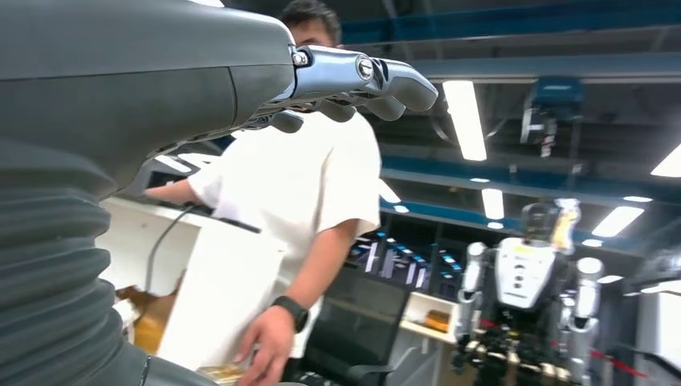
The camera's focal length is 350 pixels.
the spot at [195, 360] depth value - 51.7 cm
